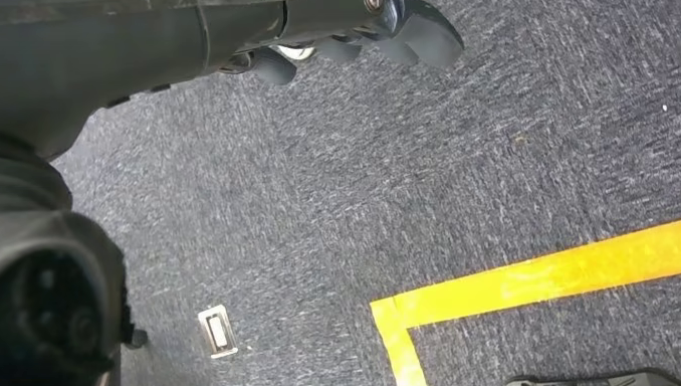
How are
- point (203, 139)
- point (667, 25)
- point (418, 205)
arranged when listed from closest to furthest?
point (667, 25), point (418, 205), point (203, 139)

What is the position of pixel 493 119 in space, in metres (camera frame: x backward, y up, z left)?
(-0.595, 0.101, -0.210)

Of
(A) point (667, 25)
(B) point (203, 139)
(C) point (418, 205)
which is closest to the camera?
(A) point (667, 25)

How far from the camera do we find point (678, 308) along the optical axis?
48.1 centimetres

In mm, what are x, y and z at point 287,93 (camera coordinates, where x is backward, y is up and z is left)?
(-812, 182, 97)

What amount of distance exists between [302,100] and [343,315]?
39.1 centimetres

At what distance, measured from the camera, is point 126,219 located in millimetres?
1169

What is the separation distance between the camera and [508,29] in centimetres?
57.8

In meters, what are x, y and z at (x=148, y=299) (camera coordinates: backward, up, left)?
(-1.129, -0.277, 0.500)

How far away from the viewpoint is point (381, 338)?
0.721 metres

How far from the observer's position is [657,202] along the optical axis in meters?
0.490

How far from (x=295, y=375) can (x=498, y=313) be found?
431mm

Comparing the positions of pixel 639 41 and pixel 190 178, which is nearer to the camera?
pixel 639 41

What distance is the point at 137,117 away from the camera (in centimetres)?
111.2

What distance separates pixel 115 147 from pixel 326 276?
762 millimetres

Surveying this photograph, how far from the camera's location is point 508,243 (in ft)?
1.937

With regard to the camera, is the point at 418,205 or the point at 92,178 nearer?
the point at 418,205

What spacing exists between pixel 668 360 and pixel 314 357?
1.794ft

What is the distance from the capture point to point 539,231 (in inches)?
22.31

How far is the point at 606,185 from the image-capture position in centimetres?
51.9

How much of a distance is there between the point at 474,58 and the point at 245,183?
50.3 cm

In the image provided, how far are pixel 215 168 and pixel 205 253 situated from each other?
0.642ft

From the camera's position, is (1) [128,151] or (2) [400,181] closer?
(2) [400,181]
